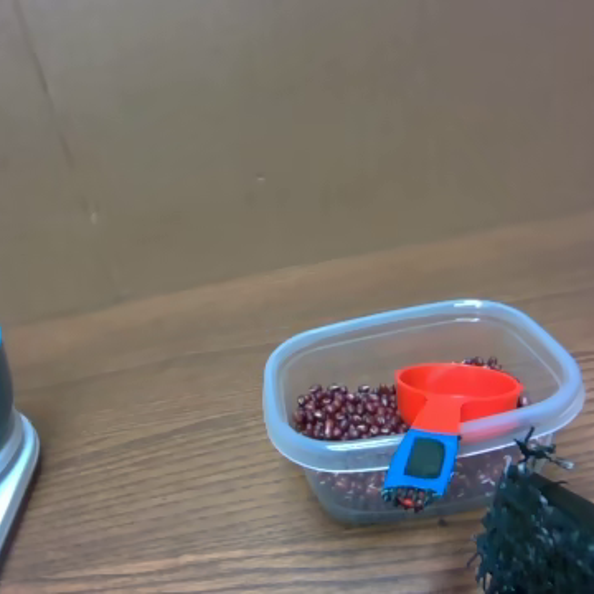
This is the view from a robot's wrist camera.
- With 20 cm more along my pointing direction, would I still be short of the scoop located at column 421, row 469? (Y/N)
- N
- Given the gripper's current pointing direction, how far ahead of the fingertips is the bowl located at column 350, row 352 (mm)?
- ~229 mm
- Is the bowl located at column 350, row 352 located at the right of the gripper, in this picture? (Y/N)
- Y
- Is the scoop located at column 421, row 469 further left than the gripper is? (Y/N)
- N
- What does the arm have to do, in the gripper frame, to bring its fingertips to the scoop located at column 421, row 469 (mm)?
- 72 mm to the right / 77 mm down / 90 mm forward
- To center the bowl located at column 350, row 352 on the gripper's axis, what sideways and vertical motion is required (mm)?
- 73 mm to the right / 107 mm down
